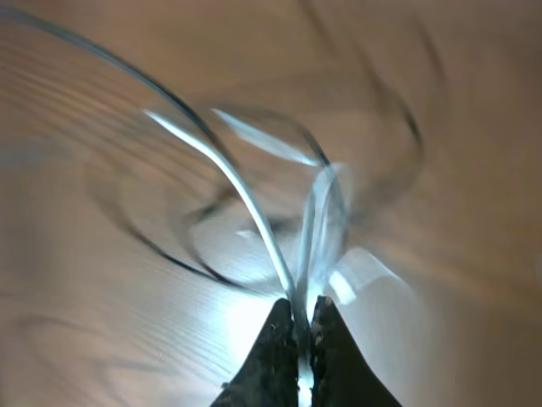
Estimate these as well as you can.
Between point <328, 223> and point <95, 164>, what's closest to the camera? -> Point <328, 223>
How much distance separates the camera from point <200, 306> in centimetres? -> 36.2 cm
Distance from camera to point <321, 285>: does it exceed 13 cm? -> Yep
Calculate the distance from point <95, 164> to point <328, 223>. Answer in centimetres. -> 23.8 cm
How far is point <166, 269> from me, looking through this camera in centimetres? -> 36.8 cm
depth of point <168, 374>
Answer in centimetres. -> 38.5 cm
